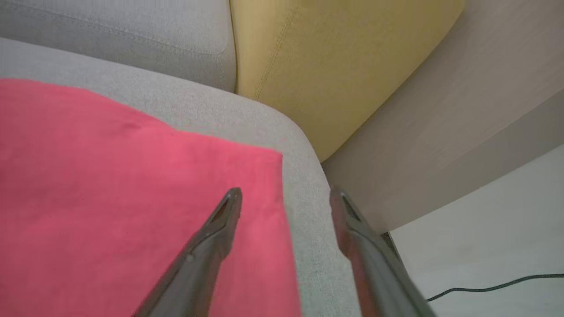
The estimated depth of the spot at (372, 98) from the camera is 46.0 cm.
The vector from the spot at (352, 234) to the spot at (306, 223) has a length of 15.3 cm.
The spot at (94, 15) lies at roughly 30.5 cm from the camera.
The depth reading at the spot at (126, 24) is 32.6 cm.
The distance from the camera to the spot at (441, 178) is 44.5 cm.
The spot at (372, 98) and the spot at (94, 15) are 50.2 cm apart.
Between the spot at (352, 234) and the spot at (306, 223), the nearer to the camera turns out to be the spot at (352, 234).
